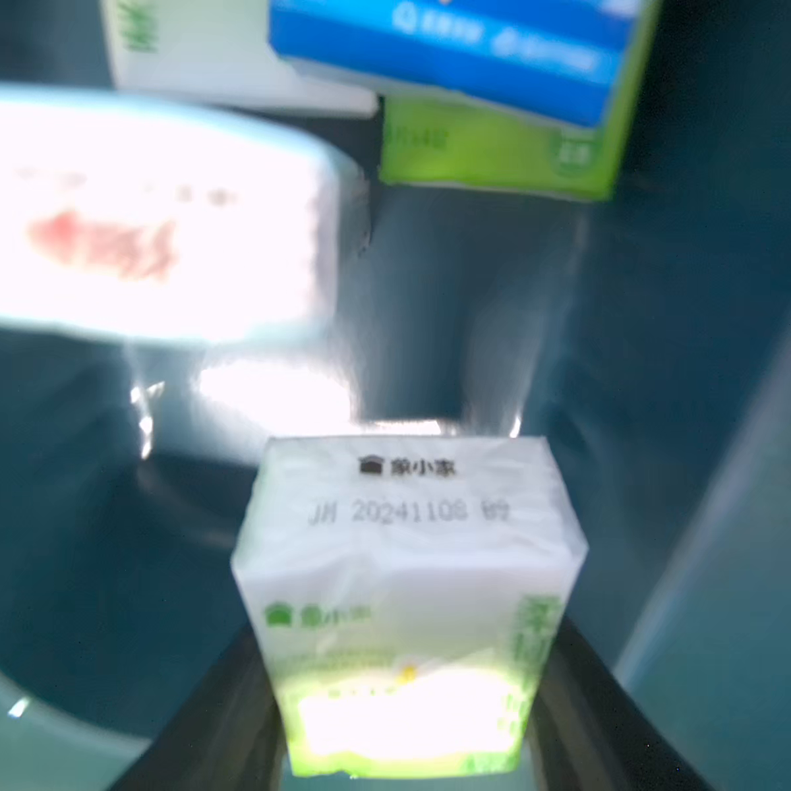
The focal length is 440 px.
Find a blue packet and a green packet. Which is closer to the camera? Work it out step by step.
Blue packet: pixel (534, 58), depth ≈ 6.4 cm
Green packet: pixel (451, 144), depth ≈ 9.1 cm
Comparison: 6.4 < 9.1
Answer: blue packet
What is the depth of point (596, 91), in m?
0.066
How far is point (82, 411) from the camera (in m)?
0.126
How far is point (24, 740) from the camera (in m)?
0.237
